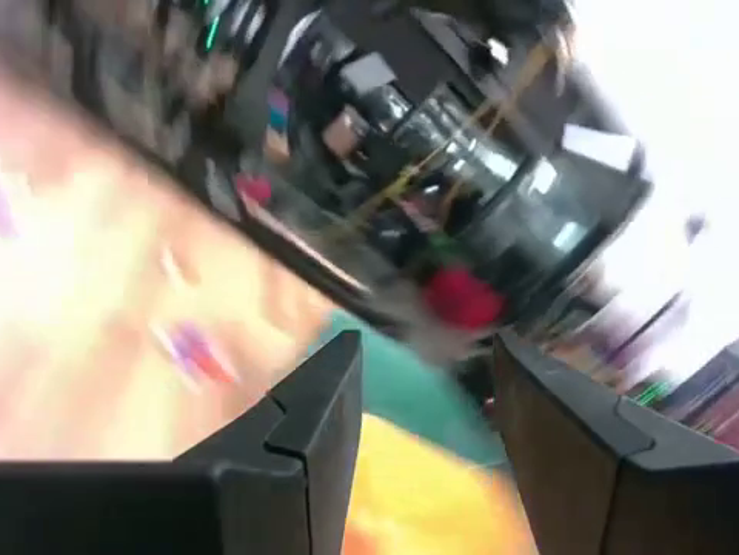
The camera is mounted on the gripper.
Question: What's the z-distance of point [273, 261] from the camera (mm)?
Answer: 667 mm

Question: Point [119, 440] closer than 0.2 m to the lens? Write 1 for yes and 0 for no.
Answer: 0

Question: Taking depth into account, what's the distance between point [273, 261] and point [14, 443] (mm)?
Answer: 439 mm

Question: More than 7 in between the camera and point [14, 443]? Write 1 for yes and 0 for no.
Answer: 1

